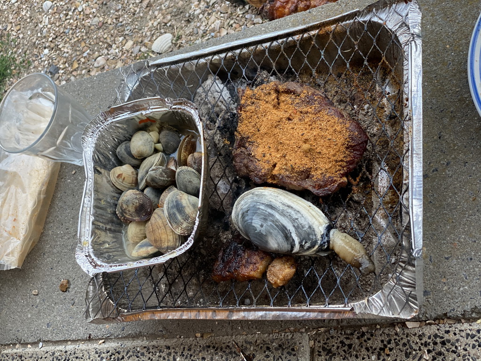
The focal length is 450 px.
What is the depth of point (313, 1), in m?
0.583
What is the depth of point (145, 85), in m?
0.506
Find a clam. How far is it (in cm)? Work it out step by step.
Pixel: (293, 227)
Endpoints: (235, 203), (373, 263)
Apparent size = √((373 - 235)² + (263 - 203)²) = 150 px
Actual size ≈ 12.7 cm
Distance = focal length × actual size / apparent size = 450 × 12.7 / 150 = 38.1 cm
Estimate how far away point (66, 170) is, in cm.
57.4
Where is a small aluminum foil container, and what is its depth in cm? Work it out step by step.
Pixel: (107, 195)
Endpoints: (96, 273), (155, 97)
Apparent size = √((155 - 96)² + (273 - 97)²) = 186 px
Actual size ≈ 18.3 cm
Distance = focal length × actual size / apparent size = 450 × 18.3 / 186 = 44.3 cm
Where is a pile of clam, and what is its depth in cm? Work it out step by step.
Pixel: (157, 189)
Endpoints: (151, 256), (163, 126)
Apparent size = √((163 - 151)² + (256 - 126)²) = 131 px
Actual size ≈ 12.5 cm
Distance = focal length × actual size / apparent size = 450 × 12.5 / 131 = 42.9 cm
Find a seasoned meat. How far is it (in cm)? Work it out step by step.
Pixel: (295, 139)
Endpoints: (238, 118), (358, 161)
Apparent size = √((358 - 238)² + (161 - 118)²) = 127 px
Actual size ≈ 11.2 cm
Distance = focal length × actual size / apparent size = 450 × 11.2 / 127 = 39.7 cm
